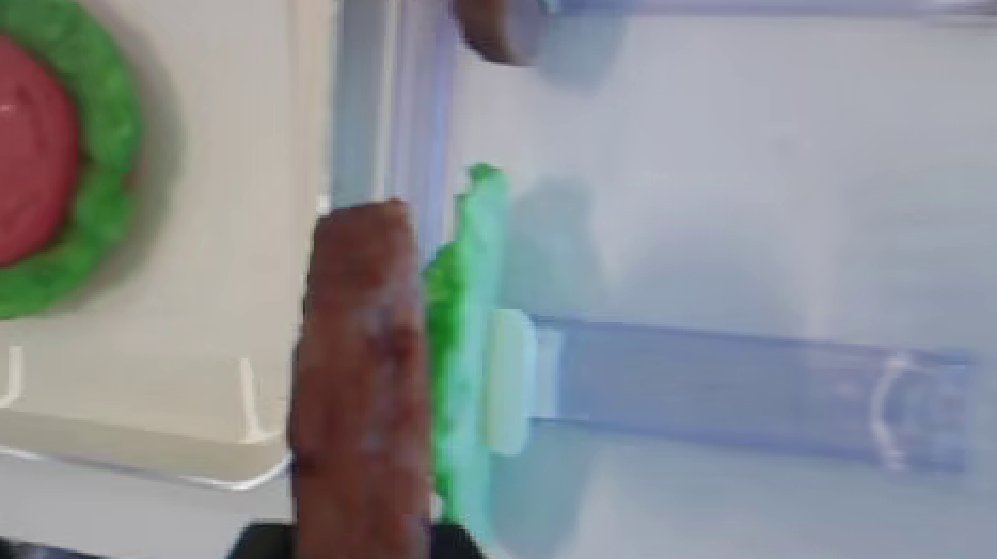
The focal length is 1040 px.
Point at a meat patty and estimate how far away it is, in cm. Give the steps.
Location: (361, 402)
Endpoints: (295, 540), (428, 540)
Size in the image = 428 - 295 = 133 px
Physical size ≈ 1.3 cm
Depth = focal length * physical size / size in the image = 1040 * 1.3 / 133 = 10.2 cm
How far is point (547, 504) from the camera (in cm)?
32.4
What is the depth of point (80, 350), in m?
0.366
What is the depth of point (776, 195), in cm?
30.1
